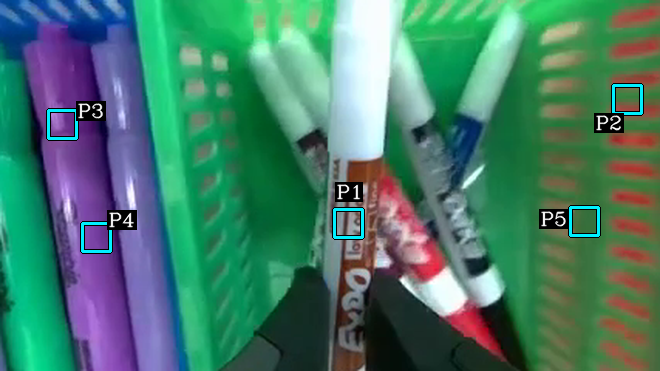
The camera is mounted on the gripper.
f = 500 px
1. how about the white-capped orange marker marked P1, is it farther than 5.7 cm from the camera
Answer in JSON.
{"estimate": true}
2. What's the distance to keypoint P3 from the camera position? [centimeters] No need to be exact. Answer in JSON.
{"estimate_cm": 13}
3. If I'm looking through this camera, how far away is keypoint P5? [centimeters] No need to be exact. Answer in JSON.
{"estimate_cm": 14}
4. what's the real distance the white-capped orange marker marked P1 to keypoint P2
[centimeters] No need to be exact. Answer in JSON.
{"estimate_cm": 8}
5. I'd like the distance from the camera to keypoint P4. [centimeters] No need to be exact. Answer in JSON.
{"estimate_cm": 14}
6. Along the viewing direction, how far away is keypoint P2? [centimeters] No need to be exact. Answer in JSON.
{"estimate_cm": 12}
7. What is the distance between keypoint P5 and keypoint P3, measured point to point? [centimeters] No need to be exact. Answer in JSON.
{"estimate_cm": 15}
